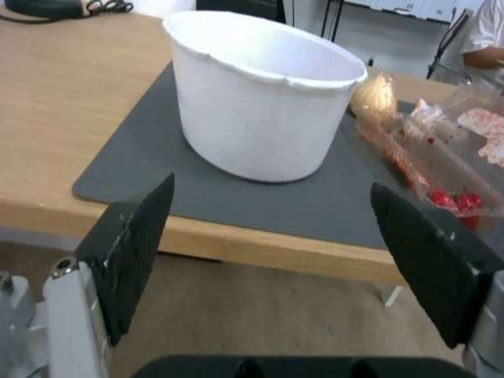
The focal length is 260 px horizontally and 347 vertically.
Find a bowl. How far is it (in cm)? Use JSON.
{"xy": [262, 105], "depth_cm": 23.0}
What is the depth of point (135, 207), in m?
0.095
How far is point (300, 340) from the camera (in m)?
1.028
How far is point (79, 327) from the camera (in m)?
0.061
